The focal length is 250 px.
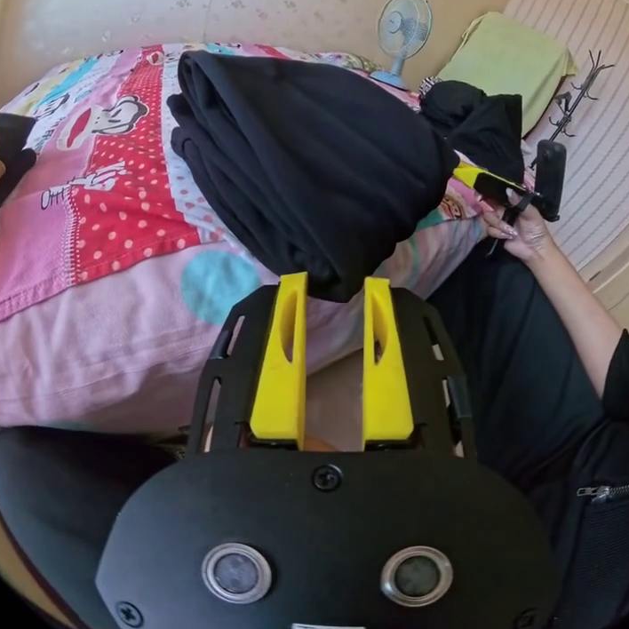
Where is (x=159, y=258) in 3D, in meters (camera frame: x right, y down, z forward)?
(-0.142, -0.046, 0.200)

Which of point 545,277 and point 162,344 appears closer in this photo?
point 162,344

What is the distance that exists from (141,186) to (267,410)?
292 millimetres

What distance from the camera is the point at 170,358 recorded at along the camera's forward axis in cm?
19.5

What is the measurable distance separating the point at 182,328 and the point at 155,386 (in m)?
0.07

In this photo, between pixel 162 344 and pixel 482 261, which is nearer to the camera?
pixel 162 344

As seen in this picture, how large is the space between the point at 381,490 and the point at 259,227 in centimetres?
21.2

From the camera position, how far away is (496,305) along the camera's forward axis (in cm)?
39.7

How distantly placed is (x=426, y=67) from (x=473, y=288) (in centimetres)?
257.1

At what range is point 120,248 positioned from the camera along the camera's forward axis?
188 millimetres

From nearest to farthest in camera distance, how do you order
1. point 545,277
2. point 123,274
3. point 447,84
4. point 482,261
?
1. point 123,274
2. point 545,277
3. point 482,261
4. point 447,84

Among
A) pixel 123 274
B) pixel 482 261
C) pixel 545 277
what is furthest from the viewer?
pixel 482 261

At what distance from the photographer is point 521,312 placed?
340mm

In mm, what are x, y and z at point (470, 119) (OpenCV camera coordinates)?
(512, -636, 557)

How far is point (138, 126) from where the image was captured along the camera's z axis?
295 millimetres

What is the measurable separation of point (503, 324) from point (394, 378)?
1.413ft

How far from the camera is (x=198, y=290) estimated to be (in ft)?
0.68

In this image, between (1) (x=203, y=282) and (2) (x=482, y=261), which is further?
(2) (x=482, y=261)

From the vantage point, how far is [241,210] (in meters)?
0.21

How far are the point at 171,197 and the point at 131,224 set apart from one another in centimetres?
5.1

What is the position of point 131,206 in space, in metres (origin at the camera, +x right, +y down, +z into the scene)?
(-0.191, -0.103, 0.202)

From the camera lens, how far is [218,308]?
0.21 m

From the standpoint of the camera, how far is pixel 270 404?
0.07 m
